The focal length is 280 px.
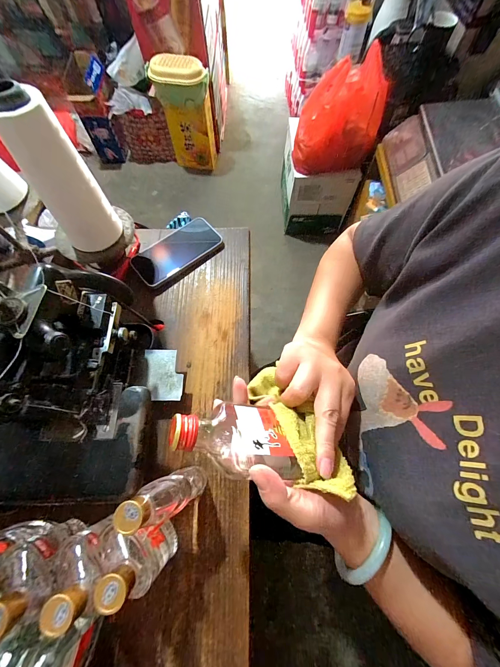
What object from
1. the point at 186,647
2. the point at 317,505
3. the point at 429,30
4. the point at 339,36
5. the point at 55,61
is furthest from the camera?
the point at 55,61

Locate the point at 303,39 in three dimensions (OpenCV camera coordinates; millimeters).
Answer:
(269, -1469, 1384)

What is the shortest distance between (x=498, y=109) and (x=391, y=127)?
44.0cm

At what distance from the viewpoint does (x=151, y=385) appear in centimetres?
37.3

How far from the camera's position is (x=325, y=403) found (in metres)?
0.26

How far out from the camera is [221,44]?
1.57 metres

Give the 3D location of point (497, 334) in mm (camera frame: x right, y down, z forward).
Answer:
(184, 1, 206)

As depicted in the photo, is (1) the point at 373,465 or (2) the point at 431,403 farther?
(1) the point at 373,465

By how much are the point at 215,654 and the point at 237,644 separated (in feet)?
0.09

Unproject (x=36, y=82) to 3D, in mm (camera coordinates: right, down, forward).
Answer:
(-1209, -1418, 1566)

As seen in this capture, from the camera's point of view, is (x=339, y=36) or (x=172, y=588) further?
(x=339, y=36)

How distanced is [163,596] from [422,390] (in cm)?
36.0

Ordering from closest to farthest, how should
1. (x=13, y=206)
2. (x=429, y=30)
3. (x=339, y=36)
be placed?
(x=13, y=206) < (x=429, y=30) < (x=339, y=36)

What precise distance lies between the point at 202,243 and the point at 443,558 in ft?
1.61

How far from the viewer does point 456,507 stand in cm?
21.1

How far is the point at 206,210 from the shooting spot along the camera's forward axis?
1.67m

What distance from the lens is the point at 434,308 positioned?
248mm

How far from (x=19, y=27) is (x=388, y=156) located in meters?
1.89

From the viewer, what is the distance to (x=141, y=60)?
125.7cm

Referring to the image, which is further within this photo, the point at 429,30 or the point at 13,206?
the point at 429,30

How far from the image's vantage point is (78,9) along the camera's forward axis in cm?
126.0

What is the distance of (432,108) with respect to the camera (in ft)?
3.02

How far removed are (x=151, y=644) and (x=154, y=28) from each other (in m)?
1.80
